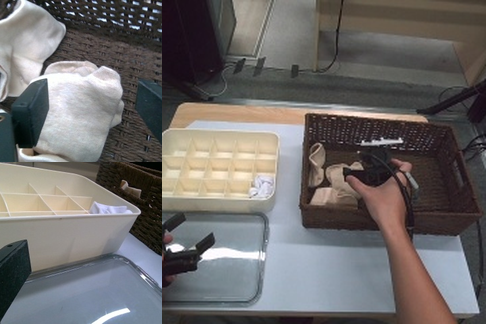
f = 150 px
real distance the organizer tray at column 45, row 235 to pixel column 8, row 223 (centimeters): 4
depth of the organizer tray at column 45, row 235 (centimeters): 15
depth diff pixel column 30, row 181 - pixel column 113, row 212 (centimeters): 6
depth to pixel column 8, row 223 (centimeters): 12
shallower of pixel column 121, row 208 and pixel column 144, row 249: pixel column 121, row 208
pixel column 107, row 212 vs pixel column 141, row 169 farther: pixel column 141, row 169
